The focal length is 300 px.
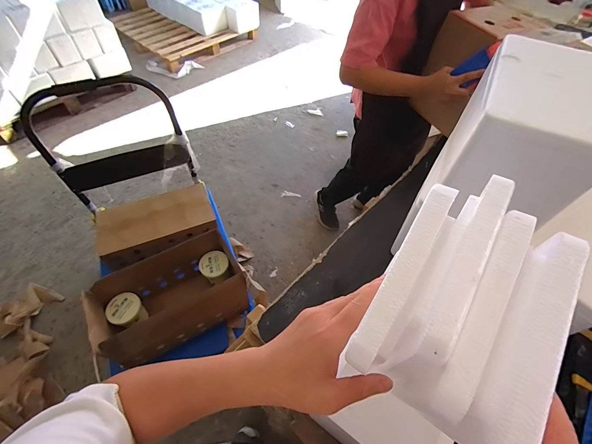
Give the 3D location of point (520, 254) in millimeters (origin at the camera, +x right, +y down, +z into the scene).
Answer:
(161, 24, 213)

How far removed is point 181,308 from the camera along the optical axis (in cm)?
100.2

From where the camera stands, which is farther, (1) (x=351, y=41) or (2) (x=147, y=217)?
(2) (x=147, y=217)

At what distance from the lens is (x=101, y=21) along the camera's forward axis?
203.5 centimetres

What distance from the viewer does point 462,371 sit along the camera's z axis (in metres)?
0.19

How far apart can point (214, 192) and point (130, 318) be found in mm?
880

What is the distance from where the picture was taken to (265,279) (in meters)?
1.54

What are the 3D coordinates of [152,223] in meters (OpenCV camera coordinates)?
(-0.630, 0.005, 1.302)

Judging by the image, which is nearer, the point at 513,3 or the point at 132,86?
the point at 513,3

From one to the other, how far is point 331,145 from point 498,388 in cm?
203.6

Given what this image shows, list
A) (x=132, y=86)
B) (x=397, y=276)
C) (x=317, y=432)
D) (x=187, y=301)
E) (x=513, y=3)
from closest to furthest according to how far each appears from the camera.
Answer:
(x=397, y=276) → (x=317, y=432) → (x=187, y=301) → (x=513, y=3) → (x=132, y=86)

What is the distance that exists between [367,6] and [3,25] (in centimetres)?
220.1

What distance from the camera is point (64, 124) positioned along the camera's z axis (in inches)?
77.88

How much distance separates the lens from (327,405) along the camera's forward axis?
259 mm

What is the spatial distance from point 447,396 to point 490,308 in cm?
6.5

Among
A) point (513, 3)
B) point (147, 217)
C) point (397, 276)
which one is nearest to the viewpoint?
point (397, 276)

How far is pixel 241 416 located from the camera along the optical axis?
118.3cm

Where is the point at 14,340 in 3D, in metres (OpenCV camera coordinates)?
(-1.229, 0.518, 1.297)

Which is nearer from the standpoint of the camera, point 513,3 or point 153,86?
point 153,86

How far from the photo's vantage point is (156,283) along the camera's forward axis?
3.871ft

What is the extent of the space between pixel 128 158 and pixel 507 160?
4.140ft

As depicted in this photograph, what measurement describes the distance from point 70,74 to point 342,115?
1.96 m

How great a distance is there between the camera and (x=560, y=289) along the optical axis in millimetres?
199
